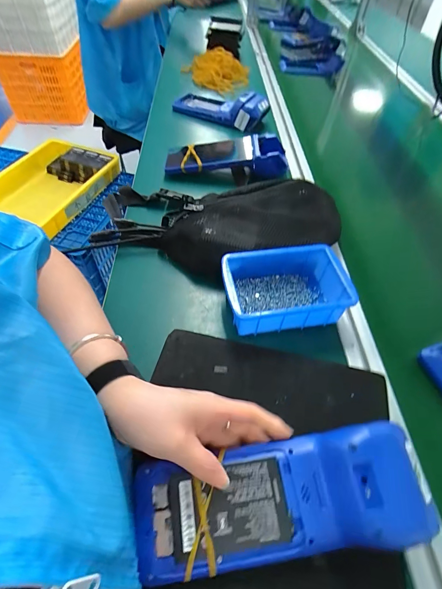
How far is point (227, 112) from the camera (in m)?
0.702
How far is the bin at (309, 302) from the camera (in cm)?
39.6
